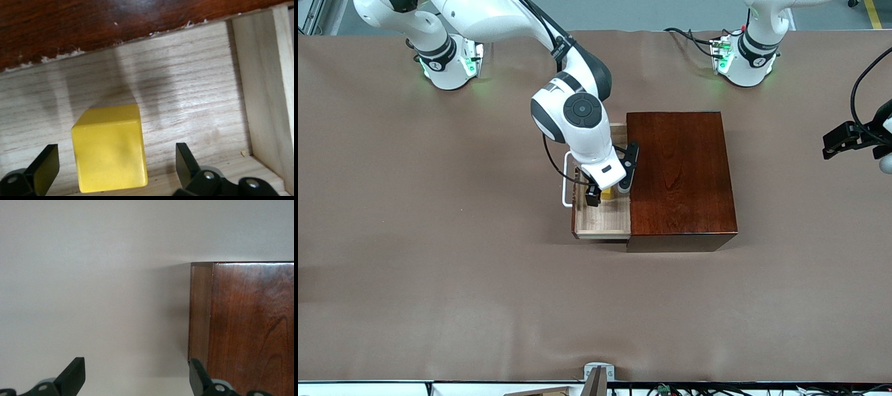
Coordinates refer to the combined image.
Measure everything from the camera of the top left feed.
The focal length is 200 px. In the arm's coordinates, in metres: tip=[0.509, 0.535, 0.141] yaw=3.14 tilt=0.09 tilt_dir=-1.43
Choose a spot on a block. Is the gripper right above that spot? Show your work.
Block: at (110, 147)
Spot straight below the gripper: (117, 146)
Gap right in the picture ≈ -0.003 m
Gap up in the picture ≈ 0.010 m
Picture right, in the arm's axes = (cos(yaw), sin(yaw)) = (cos(3.14), sin(3.14)) = (-1.000, 0.002)
Picture up, in the arm's axes = (-sin(yaw), cos(yaw)) = (-0.002, -1.000)
Move = gap right · picture right + gap up · picture up = -0.003 · (-1.000, 0.002) + 0.010 · (-0.002, -1.000) = (0.003, -0.010) m
Goal = tip + move = (0.509, 0.535) + (0.003, -0.010) = (0.512, 0.525) m
Length of the move = √(0.003² + (-0.010)²) = 0.010 m
Lined up (within 0.02 m)? 0.010 < 0.02, so yes
